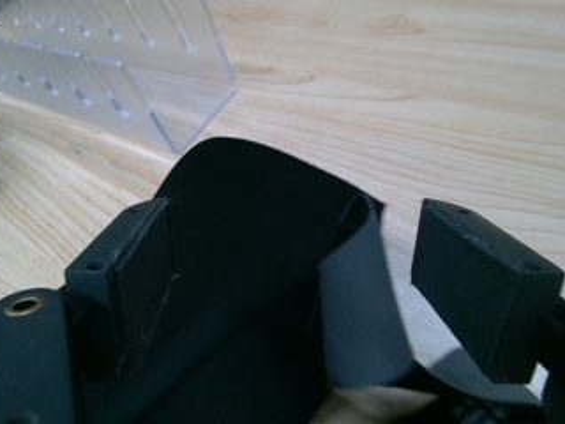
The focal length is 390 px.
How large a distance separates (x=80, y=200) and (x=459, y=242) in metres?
0.22

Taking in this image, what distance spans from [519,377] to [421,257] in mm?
36

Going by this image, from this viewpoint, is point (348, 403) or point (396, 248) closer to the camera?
point (348, 403)

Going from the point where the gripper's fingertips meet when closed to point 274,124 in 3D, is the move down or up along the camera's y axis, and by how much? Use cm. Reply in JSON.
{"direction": "up", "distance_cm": 5.8}

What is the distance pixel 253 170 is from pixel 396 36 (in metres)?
0.13

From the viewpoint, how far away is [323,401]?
0.425 ft

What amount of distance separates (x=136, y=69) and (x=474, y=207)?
25.8cm

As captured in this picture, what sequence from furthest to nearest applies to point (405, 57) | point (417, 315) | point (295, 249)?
point (405, 57), point (295, 249), point (417, 315)

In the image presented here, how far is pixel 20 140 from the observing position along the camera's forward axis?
0.28 meters

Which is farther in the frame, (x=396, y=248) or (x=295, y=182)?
(x=295, y=182)

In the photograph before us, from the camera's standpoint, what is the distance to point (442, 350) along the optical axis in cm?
13.9

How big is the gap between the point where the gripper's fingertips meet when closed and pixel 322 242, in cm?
6.6

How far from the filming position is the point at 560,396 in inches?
2.60

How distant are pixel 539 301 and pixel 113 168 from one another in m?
0.23

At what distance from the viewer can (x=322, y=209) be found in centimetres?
18.6

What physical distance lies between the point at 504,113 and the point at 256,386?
0.17m

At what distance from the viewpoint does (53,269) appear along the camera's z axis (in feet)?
0.67

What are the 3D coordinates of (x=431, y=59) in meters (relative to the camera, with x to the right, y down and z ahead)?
(0.088, -0.090, 0.230)

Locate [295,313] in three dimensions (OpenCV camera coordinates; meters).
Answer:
(0.005, 0.042, 0.161)

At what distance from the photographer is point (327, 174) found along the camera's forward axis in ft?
0.65

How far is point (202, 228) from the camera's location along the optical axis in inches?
7.64

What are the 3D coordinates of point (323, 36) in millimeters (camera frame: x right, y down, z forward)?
(29, -122, 267)

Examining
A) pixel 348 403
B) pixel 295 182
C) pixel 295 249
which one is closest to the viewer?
pixel 348 403

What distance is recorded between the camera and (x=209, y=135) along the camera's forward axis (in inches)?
9.35

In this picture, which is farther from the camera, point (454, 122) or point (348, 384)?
point (454, 122)

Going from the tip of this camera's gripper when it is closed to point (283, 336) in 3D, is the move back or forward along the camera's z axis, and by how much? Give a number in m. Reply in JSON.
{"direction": "forward", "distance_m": 0.041}

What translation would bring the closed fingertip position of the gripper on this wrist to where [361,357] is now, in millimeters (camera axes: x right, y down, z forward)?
(24, 44, 23)
